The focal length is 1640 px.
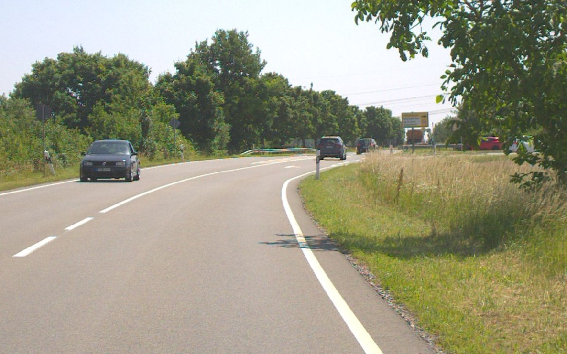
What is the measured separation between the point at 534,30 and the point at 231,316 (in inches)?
377

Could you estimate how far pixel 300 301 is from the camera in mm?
15084

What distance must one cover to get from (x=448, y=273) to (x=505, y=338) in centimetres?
593

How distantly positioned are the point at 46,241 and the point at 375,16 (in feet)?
19.1

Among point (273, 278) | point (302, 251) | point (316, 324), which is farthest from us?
point (302, 251)

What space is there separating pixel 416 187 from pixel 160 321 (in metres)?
22.8

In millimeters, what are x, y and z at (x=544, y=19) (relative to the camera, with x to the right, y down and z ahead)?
(3577, -2155, 22620)

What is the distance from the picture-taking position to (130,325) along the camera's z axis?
1306cm

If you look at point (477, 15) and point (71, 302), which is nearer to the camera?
point (71, 302)

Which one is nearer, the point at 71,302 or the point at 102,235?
the point at 71,302

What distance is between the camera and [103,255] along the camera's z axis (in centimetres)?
2020

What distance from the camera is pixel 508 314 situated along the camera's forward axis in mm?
14730

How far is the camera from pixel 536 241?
20.6 m

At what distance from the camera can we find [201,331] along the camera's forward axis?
1272cm

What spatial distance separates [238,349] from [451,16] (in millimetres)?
14296

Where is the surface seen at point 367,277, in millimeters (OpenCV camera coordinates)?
(908, 1079, 17687)

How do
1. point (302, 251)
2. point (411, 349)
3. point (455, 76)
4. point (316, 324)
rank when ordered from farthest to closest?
point (455, 76)
point (302, 251)
point (316, 324)
point (411, 349)

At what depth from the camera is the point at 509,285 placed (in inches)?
696

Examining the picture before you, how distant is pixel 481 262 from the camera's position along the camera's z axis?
65.9ft

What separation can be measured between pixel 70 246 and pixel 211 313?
8.30m

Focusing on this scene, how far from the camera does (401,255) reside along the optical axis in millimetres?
20804

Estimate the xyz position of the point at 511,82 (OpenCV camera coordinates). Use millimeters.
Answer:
(3552, -1467, 25623)
